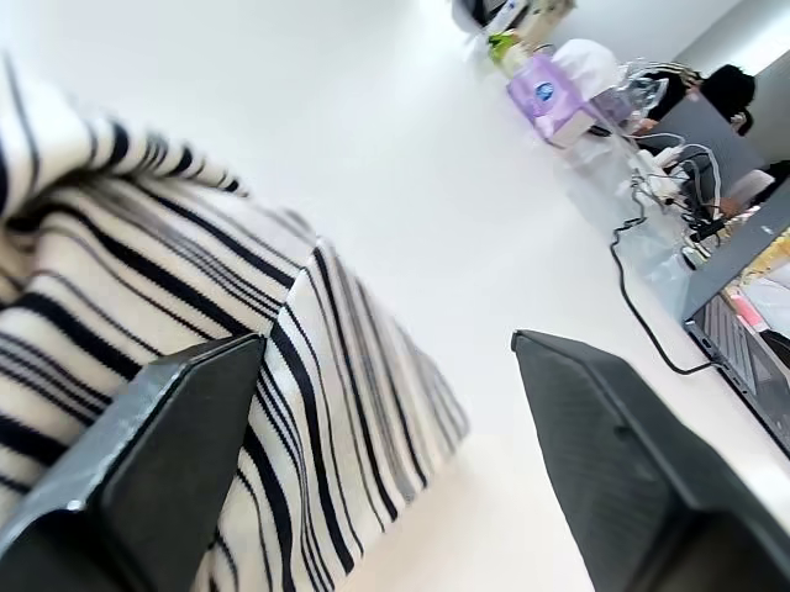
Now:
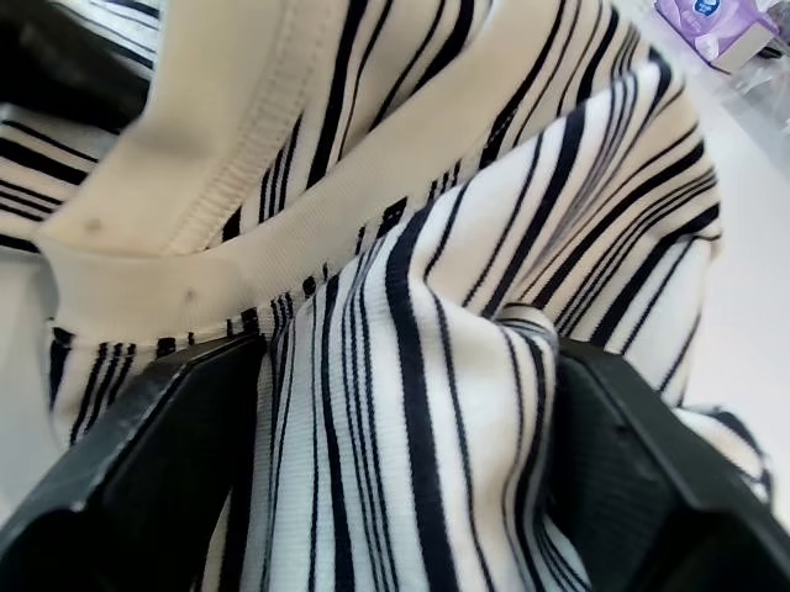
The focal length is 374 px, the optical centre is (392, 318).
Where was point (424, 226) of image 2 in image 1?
moved
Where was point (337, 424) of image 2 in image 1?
moved
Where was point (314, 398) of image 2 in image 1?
moved
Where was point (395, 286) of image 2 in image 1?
moved
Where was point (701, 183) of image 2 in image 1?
moved
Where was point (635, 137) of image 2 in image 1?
moved
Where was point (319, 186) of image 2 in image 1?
moved
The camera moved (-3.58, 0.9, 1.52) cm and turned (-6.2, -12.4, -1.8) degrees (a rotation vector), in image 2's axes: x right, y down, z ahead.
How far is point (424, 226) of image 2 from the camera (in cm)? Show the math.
Same point in image 1: it moved, so can't triangulate
Estimated depth ≈ 7.4 cm
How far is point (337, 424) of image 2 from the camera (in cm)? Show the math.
Same point in image 1: it moved, so can't triangulate
Estimated depth ≈ 7.0 cm
